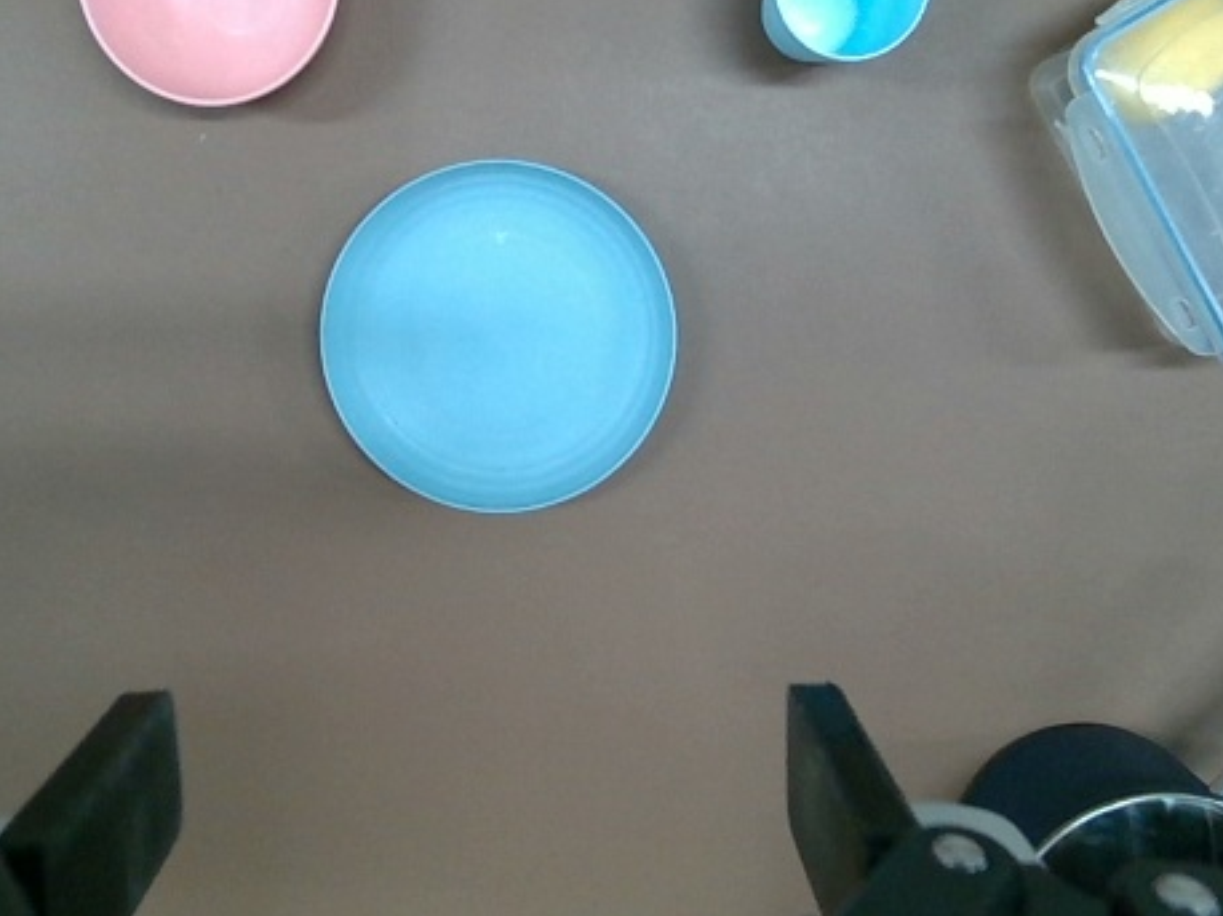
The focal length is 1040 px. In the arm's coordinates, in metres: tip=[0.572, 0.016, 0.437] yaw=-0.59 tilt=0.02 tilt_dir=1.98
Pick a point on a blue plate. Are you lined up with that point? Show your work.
Blue plate: pixel (498, 305)
Going straight down, the gripper lands at: (543, 349)
Gap right in the picture ≈ -0.026 m
Gap up in the picture ≈ 0.026 m
Picture right, in the arm's axes = (cos(yaw), sin(yaw)) = (cos(-0.59), sin(-0.59)) = (0.831, -0.556)
Picture up, in the arm's axes = (-sin(yaw), cos(yaw)) = (0.556, 0.831)
Move = gap right × picture right + gap up × picture up = -0.026 × (0.831, -0.556) + 0.026 × (0.556, 0.831) = (-0.007, 0.036) m
New position = tip + move = (0.572, 0.016) + (-0.007, 0.036) = (0.565, 0.052) m
Distance to move = √((-0.007)² + 0.036²) = 0.037 m
Lined up (within 0.02 m)? 0.037 ≥ 0.02, so no
